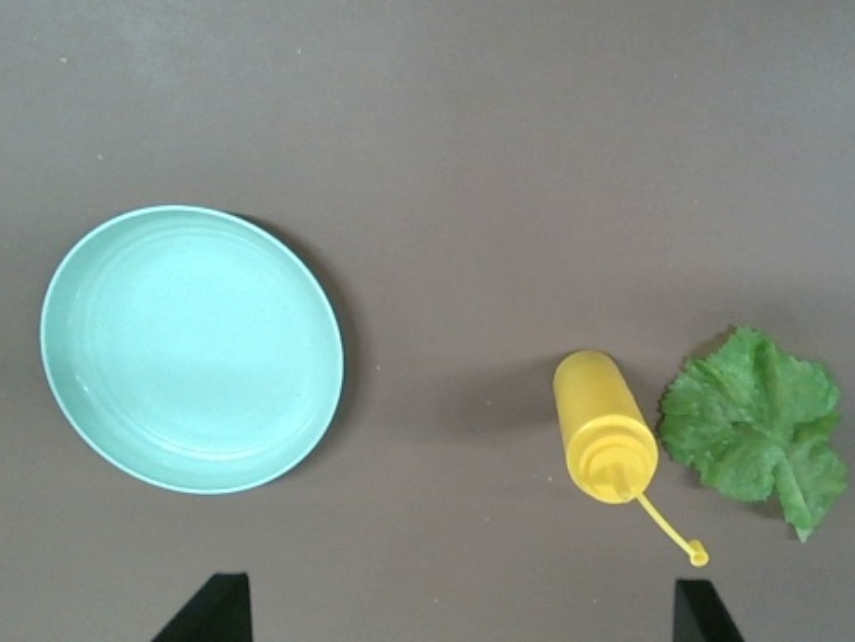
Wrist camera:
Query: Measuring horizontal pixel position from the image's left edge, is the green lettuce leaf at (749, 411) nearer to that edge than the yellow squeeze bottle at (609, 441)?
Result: No
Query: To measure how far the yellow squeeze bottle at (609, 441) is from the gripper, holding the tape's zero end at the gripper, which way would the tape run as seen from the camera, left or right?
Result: Right
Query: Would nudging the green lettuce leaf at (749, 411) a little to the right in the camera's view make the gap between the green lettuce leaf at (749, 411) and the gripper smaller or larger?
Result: Larger
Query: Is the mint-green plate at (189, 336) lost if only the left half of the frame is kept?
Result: No
